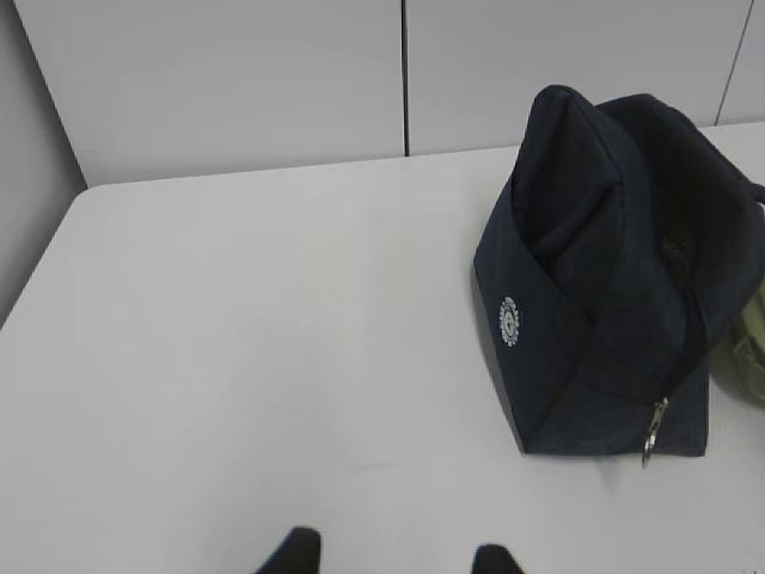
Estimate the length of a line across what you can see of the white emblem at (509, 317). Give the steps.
Physical size ≈ 3.5 cm
Opposite edges: (509, 297), (509, 346)
Size in pixels = 346 - 297 = 49 px
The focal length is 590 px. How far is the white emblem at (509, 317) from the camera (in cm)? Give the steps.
Depth = focal length · physical size / size in pixels = 590 · 3.5 / 49 = 42.1 cm
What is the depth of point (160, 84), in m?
0.614
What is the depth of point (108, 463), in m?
0.406
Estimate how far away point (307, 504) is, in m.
0.378
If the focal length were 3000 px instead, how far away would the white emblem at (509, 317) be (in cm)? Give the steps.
Depth = focal length · physical size / size in pixels = 3000 · 3.5 / 49 = 214.3 cm
